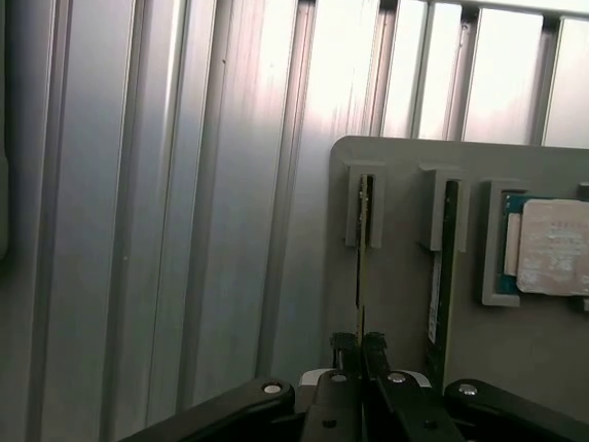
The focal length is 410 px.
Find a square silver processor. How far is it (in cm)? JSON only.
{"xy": [562, 258], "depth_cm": 18.2}
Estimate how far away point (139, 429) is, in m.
0.21
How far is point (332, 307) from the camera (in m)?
0.20
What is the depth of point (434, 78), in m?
0.20
